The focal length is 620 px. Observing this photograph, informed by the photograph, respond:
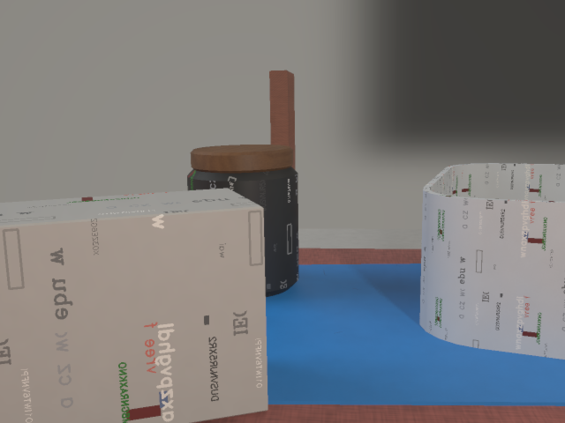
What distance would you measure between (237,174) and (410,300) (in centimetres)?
15.5

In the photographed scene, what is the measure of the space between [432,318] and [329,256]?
8.30 inches

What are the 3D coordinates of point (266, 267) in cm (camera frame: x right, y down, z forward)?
(-1.2, 4.1, 45.5)

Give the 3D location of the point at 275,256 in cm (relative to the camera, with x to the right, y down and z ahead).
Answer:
(-0.5, 3.3, 45.8)

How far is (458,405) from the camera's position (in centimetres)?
30.5

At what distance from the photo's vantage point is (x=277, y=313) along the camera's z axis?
1.414 ft

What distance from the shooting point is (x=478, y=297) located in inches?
14.34

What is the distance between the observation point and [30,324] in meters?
0.25

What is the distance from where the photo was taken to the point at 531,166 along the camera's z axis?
52.2 centimetres

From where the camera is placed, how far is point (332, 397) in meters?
0.31

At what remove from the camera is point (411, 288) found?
0.48 meters

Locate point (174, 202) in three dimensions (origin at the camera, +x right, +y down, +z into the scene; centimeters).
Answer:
(-5.2, -0.4, 29.4)

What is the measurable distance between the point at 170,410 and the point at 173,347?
0.098 ft

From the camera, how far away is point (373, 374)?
1.098 feet

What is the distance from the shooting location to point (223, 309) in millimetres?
280
